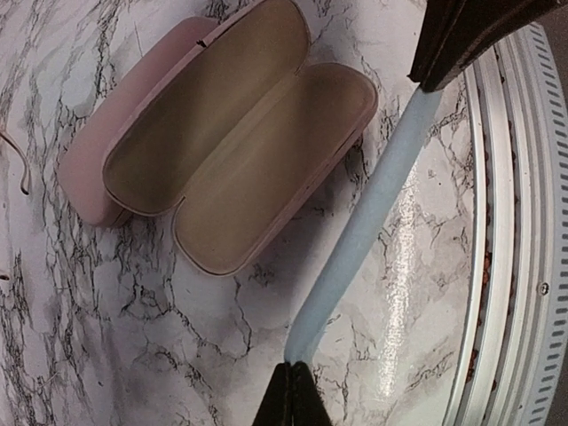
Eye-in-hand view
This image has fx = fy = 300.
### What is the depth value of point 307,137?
~179 mm

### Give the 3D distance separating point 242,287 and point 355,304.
~74 mm

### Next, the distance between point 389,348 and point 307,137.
~149 mm

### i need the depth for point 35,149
~210 mm

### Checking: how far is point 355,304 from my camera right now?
~187 mm

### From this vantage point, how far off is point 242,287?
~191 mm

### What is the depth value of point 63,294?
~197 mm

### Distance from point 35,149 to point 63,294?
~141 mm

